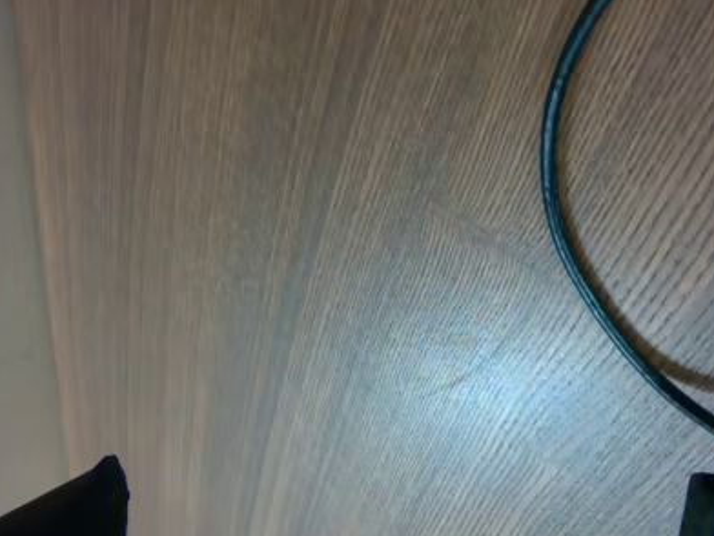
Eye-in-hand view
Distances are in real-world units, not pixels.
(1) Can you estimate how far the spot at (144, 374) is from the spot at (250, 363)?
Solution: 4.8 inches.
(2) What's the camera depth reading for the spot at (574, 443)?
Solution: 9.2 inches.
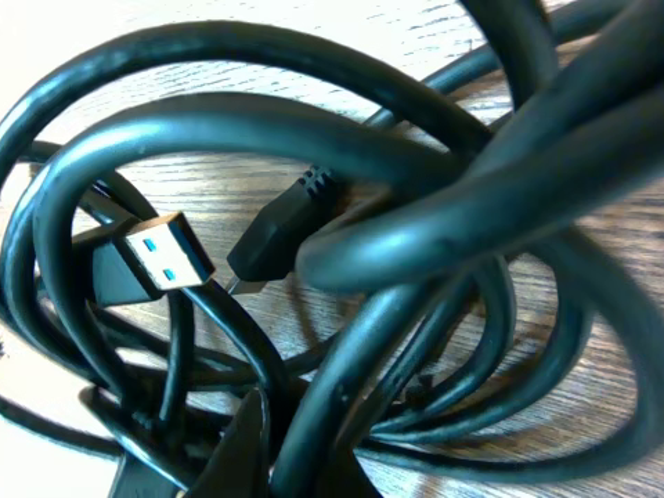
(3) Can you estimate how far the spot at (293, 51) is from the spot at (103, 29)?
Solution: 6.7 inches.
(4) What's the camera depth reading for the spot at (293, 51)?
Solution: 2.4 inches.
